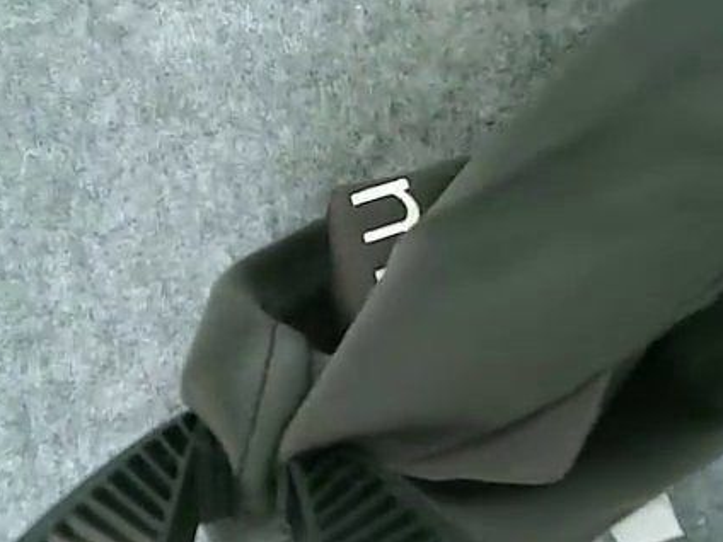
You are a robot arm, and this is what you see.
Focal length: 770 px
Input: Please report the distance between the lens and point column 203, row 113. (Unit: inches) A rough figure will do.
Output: Maybe 8 in.
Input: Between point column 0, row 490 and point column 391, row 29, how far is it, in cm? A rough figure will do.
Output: It's about 17 cm.
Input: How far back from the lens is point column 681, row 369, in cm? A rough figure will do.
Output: About 17 cm.
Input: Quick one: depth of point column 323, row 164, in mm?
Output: 206 mm or so.
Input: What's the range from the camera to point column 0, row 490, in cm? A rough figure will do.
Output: Looks like 21 cm.
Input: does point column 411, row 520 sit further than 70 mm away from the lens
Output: Yes
